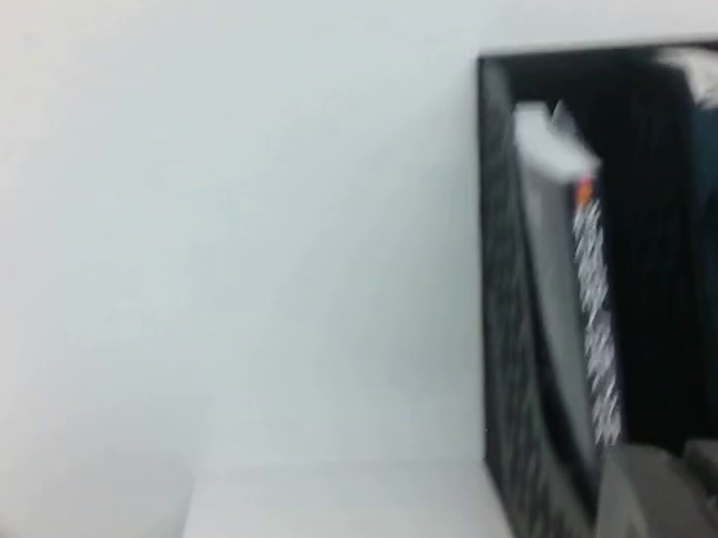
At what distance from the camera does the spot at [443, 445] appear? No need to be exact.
approx. 62 centimeters

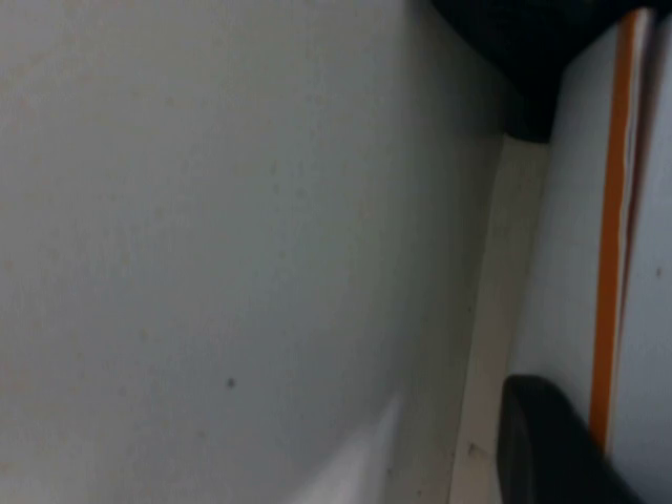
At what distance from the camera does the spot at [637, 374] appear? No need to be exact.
approx. 10 centimeters

